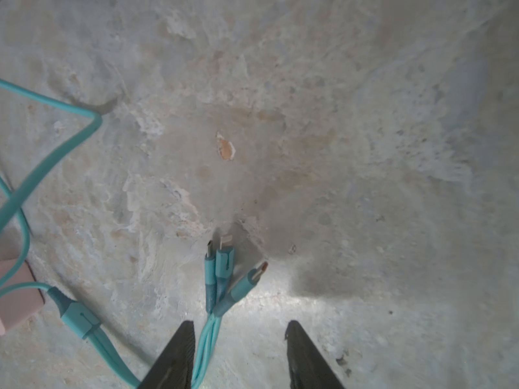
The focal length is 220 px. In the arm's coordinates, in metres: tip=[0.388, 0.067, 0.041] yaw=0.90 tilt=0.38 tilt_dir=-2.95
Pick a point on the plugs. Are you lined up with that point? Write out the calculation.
Plugs: pixel (223, 265)
Where the gripper would land: (254, 297)
Gap right in the picture ~ -0.014 m
Gap up in the picture ~ 0.018 m
Picture right, in the arm's axes = (cos(yaw), sin(yaw)) = (cos(0.90), sin(0.90)) = (0.622, 0.783)
Picture up, in the arm's axes = (-sin(yaw), cos(yaw)) = (-0.783, 0.622)
Move = gap right * picture right + gap up * picture up = -0.014 * (0.622, 0.783) + 0.018 * (-0.783, 0.622) = (-0.023, 0.000) m
Goal = tip + move = (0.388, 0.067) + (-0.023, 0.000) = (0.365, 0.067) m
Length of the move = sqrt((-0.023)**2 + 0.000**2) = 0.023 m
Lined up (within 0.02 m)? 0.023 >= 0.02, so no
